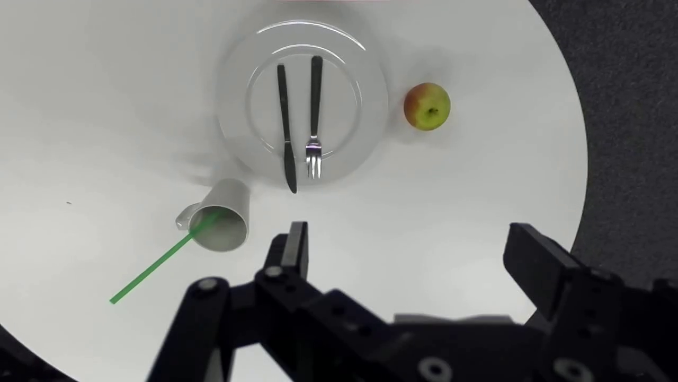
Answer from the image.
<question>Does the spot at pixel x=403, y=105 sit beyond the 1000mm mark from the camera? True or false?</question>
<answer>false</answer>
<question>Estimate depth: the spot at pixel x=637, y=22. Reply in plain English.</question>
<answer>It's about 1231mm away.</answer>
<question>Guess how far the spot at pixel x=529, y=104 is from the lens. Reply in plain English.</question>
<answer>I'd estimate 579mm.</answer>
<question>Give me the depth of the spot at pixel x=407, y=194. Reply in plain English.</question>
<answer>650mm.</answer>
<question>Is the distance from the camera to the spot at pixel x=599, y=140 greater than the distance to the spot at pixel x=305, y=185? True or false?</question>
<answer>true</answer>
